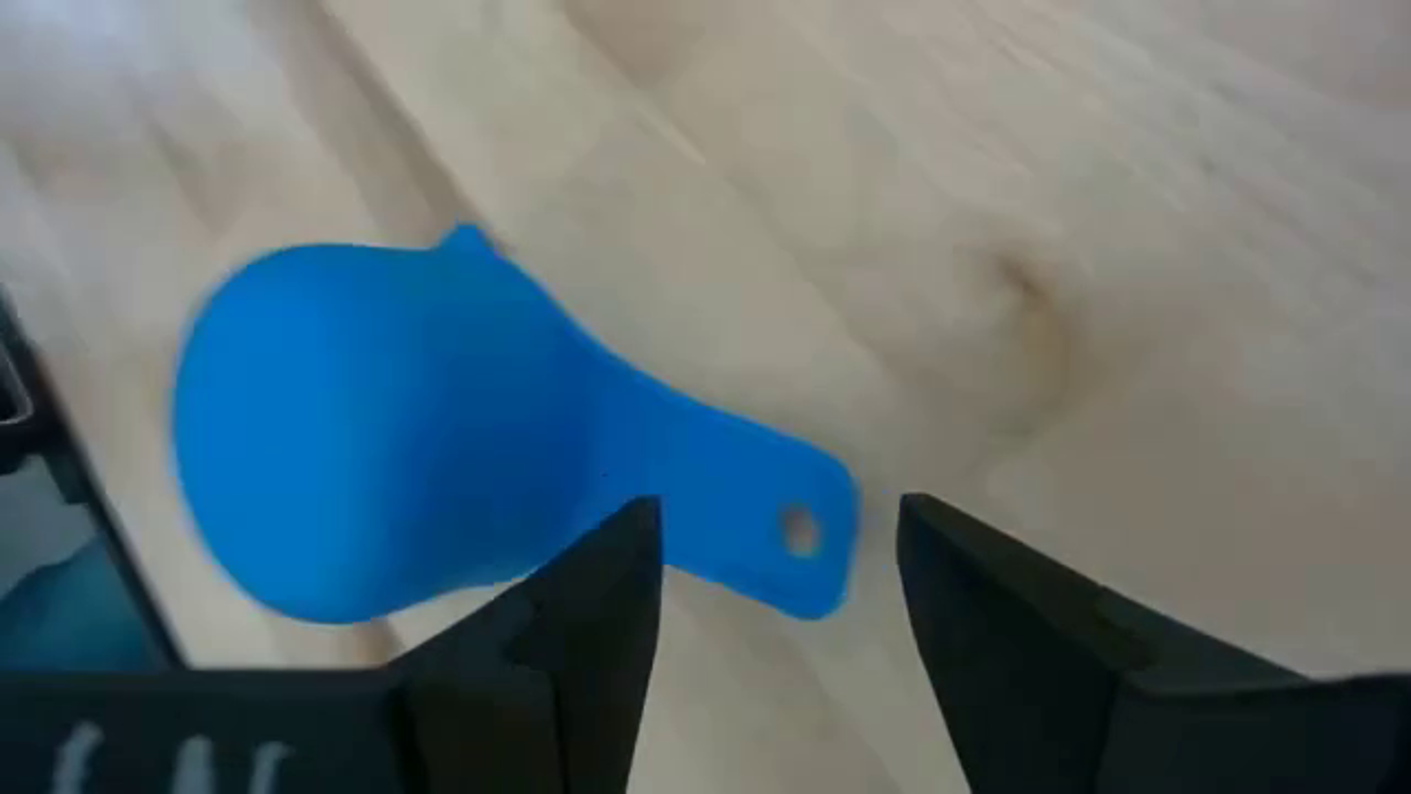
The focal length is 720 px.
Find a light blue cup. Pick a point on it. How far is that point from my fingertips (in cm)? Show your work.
Where the fingertips would meet: pixel (777, 523), depth: about 10.9 cm
Light blue cup: pixel (369, 367), depth: about 11.8 cm
Forward = object depth - fingertip depth = 11.8 - 10.9 = 0.9 cm
Right of the fingertips: about -6.7 cm
Down from the fingertips: about -2.4 cm
Total distance = sqrt(forward^2 + right^2 + down^2) = sqrt(0.9^2 + (-6.7)^2 + (-2.4)^2) = 7.2 cm
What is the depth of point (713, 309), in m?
0.133
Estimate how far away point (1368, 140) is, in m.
0.090
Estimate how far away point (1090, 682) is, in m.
0.060
